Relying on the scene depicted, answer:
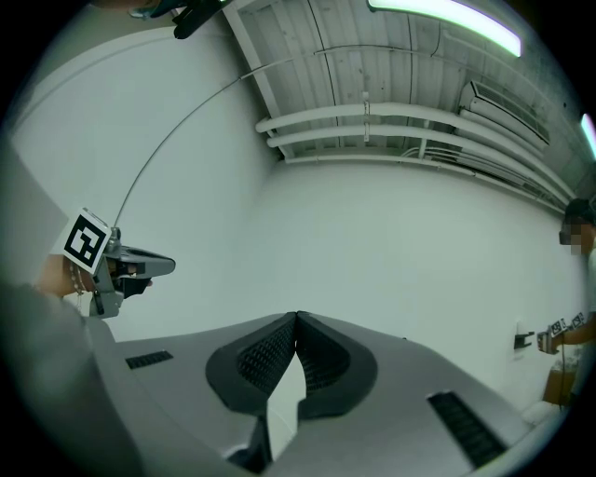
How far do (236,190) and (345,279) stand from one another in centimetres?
104.7

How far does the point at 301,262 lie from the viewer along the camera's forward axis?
2.941 feet

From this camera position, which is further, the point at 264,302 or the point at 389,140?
the point at 389,140

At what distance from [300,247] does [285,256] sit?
0.119m

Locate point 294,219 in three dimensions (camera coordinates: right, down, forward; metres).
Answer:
(-0.030, -0.162, 1.091)

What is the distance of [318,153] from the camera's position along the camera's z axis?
1.564 m

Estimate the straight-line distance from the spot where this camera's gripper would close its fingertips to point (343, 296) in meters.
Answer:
0.717

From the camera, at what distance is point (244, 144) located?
105.7 cm

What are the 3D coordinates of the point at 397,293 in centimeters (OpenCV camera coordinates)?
(53.5, 29.2, 64.8)

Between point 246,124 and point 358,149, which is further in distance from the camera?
point 358,149

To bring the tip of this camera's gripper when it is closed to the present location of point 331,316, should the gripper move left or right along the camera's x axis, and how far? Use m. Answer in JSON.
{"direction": "right", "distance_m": 0.180}

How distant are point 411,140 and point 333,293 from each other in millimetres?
1818

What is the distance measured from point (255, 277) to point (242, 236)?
1.339ft

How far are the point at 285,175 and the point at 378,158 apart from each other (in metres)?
0.957

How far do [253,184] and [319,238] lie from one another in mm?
847

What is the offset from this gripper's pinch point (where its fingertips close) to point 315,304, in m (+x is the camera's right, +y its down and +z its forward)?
(0.100, 0.305, 0.639)

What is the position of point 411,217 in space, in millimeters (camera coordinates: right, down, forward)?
(799, -161, 840)

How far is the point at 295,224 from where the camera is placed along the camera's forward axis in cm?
106.7

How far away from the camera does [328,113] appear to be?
890mm

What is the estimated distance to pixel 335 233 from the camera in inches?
36.87

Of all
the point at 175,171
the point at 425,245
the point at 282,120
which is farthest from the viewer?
the point at 282,120

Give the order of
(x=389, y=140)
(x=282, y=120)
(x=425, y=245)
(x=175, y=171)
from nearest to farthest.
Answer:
(x=175, y=171) < (x=425, y=245) < (x=282, y=120) < (x=389, y=140)

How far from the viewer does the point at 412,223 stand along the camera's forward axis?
817 mm

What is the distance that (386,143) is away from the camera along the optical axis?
128.1cm

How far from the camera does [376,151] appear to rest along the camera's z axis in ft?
4.382

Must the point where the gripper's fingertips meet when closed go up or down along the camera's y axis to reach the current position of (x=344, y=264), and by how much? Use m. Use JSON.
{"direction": "down", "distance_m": 0.091}

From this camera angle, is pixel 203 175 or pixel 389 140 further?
pixel 389 140
